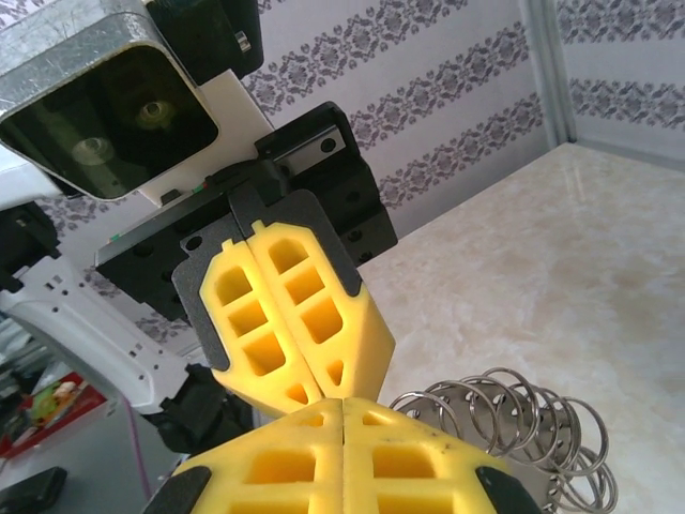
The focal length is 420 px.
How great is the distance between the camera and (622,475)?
35.3 cm

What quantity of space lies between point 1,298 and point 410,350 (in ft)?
1.487

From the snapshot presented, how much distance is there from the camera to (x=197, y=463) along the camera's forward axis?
6.5 cm

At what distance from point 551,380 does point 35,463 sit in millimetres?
880

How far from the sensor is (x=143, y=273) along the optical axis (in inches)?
6.01

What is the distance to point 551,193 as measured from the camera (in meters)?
0.704

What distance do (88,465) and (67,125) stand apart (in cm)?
78.3

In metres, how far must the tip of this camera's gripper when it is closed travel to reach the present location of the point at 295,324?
0.036

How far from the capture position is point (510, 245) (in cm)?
64.8

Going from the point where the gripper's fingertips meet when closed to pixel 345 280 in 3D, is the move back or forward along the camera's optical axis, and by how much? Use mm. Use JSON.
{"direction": "forward", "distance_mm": 31}

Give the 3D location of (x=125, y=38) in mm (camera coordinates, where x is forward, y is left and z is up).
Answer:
(92, 48, 49)

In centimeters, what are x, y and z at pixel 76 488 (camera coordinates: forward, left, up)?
(65.6, 42.0, -35.8)

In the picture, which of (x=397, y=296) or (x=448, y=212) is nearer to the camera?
(x=397, y=296)

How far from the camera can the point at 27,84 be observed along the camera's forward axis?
92 mm

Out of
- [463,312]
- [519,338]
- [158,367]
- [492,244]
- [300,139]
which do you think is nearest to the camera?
[300,139]

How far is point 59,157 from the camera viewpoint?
0.105 metres

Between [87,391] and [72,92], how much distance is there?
95.6 centimetres

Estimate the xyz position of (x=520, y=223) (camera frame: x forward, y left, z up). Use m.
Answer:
(0.681, -0.289, 0.062)

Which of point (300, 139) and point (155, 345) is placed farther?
point (155, 345)

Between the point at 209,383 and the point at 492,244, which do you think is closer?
the point at 209,383

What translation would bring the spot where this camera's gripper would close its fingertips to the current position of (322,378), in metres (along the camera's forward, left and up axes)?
(0.021, 0.006, 0.004)

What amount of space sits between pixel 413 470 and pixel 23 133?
0.359 feet

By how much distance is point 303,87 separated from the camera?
69.5 centimetres

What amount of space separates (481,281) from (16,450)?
92.5 centimetres

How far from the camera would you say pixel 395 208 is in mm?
836

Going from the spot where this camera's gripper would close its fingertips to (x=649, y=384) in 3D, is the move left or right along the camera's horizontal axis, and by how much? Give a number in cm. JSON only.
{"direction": "right", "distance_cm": 29.3}

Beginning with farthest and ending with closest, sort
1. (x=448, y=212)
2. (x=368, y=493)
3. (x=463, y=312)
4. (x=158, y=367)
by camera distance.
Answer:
(x=448, y=212) > (x=463, y=312) > (x=158, y=367) > (x=368, y=493)
